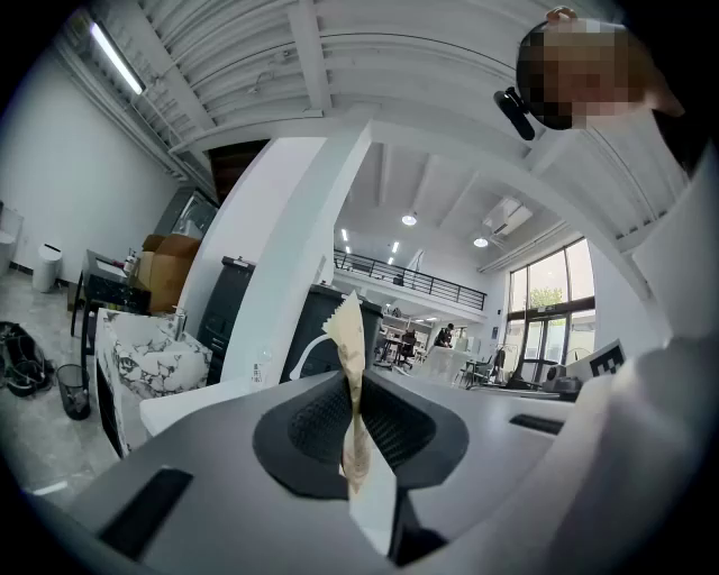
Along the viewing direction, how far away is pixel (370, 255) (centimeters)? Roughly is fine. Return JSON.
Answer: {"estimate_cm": 677}
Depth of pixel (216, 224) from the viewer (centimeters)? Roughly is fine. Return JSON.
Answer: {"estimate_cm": 108}
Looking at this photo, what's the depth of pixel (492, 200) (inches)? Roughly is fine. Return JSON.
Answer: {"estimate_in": 160}
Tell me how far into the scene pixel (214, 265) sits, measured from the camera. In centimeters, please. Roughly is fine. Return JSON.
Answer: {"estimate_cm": 112}
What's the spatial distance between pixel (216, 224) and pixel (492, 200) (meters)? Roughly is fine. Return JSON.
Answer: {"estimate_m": 6.48}
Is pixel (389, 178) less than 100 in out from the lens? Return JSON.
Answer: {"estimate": false}
